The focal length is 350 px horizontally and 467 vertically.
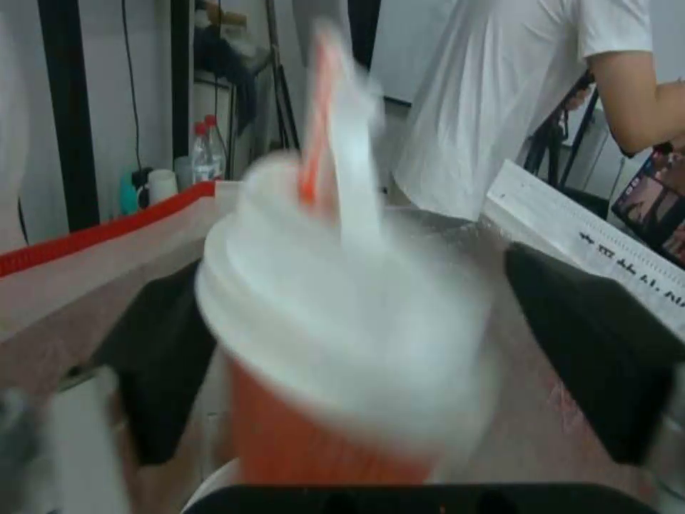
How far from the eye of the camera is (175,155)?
45.64 inches

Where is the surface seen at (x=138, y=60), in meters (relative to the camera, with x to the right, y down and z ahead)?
(-0.540, -0.393, 0.912)

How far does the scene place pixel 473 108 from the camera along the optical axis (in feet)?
2.755

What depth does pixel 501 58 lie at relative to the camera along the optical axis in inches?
30.54

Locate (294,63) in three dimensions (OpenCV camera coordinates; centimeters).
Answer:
(-31.8, -96.9, 229.4)

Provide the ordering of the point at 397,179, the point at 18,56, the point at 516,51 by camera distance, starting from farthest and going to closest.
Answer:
1. the point at 397,179
2. the point at 516,51
3. the point at 18,56

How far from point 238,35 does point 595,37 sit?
1858mm

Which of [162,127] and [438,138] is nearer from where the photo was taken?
[438,138]

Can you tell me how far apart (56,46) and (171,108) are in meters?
0.555

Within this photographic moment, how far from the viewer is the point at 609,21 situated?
631mm

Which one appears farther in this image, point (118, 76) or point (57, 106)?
point (118, 76)

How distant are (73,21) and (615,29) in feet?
3.158

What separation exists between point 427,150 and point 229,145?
2.755 feet

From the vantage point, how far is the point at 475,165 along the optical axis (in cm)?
89.7

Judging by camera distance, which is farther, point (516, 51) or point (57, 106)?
point (516, 51)

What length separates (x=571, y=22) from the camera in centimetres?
70.8

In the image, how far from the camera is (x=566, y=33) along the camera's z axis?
0.728m

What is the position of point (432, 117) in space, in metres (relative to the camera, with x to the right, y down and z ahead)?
(0.234, -0.276, 0.905)

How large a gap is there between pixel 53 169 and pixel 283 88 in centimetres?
165.6

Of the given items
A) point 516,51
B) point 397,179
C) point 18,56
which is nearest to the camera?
point 18,56

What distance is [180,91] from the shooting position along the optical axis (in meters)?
1.093

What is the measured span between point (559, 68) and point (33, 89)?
1.092 meters

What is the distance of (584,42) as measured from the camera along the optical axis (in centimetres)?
67.0
